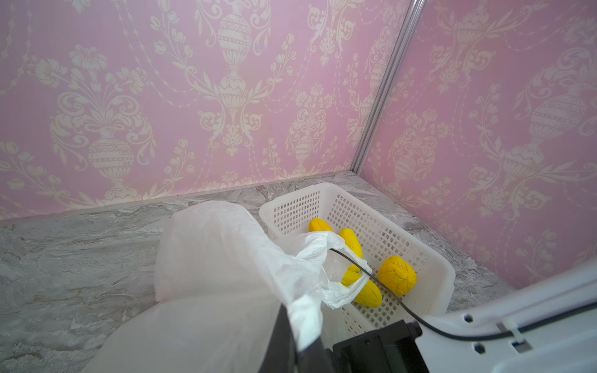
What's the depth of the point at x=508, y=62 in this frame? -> 0.564 m.
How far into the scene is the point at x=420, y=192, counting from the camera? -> 0.798 m.
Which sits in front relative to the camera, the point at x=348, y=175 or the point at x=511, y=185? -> The point at x=511, y=185.
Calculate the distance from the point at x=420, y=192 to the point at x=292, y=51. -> 0.650 m.
